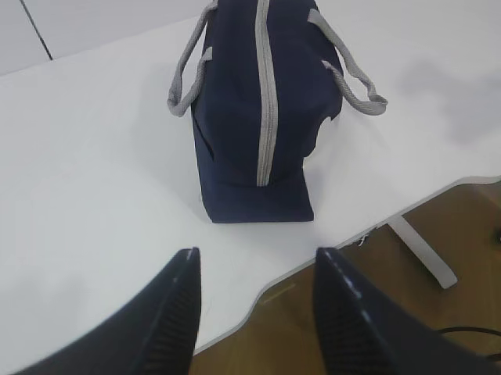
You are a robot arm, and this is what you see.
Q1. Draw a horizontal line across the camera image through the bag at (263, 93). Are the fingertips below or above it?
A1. below

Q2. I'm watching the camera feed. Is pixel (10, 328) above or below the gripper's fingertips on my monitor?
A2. below

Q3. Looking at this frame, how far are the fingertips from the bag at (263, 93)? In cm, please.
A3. 27.2 centimetres

